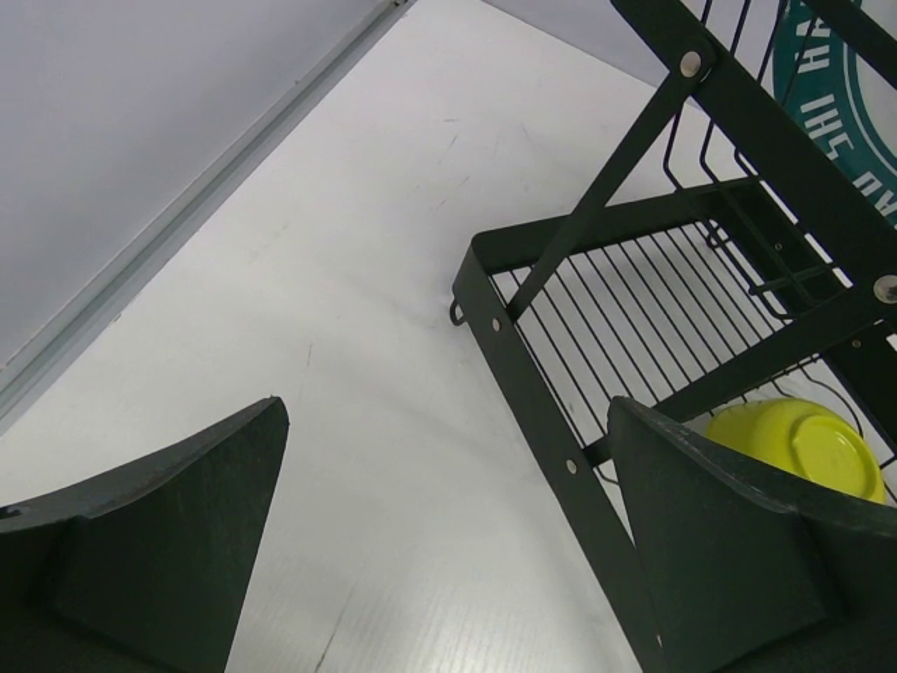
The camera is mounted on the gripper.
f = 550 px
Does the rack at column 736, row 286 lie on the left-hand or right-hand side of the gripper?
right
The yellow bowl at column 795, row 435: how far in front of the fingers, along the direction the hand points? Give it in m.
0.086
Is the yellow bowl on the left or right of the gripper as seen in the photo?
right
